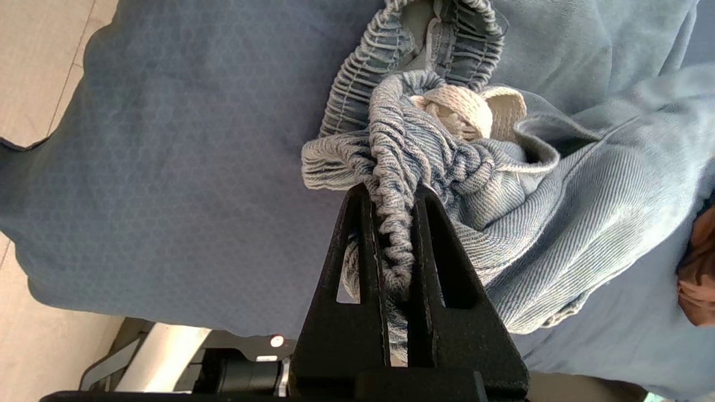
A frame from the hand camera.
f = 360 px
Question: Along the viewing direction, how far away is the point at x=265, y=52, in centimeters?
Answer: 21 cm

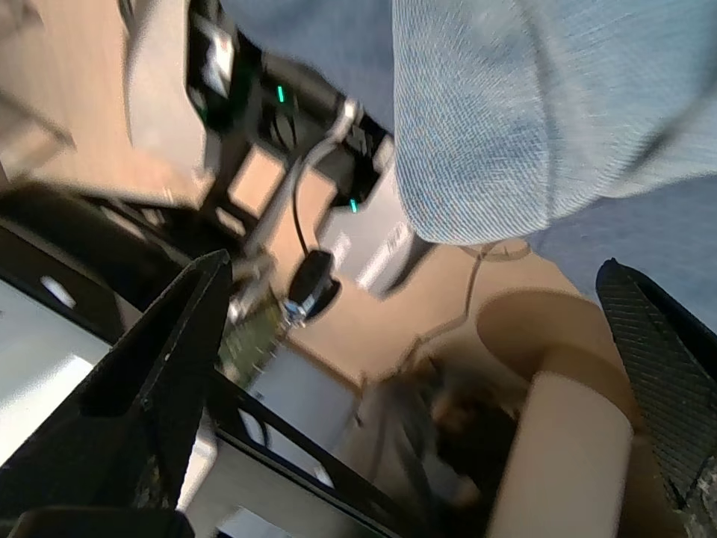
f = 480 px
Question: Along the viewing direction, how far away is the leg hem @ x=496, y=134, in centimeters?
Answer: 12 cm

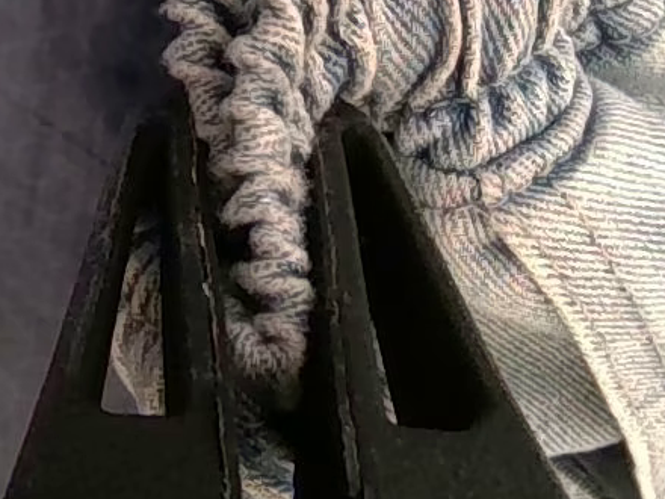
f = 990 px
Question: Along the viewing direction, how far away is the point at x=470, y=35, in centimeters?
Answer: 14 cm

